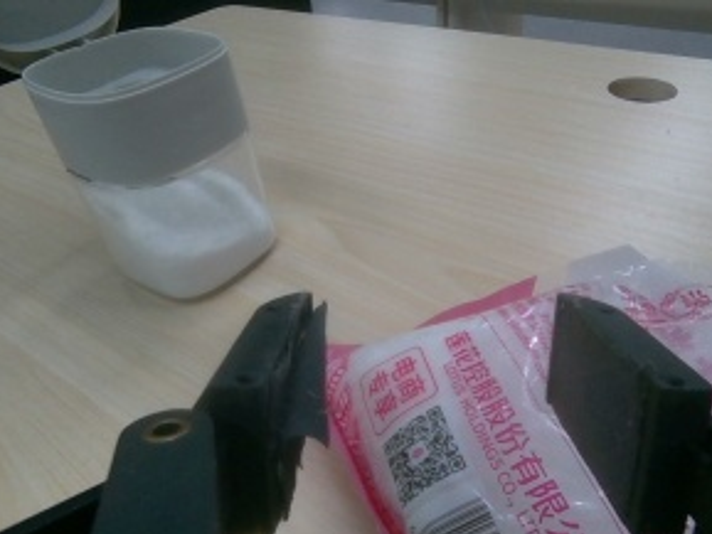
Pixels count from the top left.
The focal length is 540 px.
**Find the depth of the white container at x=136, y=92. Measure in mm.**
Looks like 196 mm.

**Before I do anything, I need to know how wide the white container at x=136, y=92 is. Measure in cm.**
Close to 7.5 cm.

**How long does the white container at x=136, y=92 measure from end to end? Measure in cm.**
Best guess, 12.5 cm.

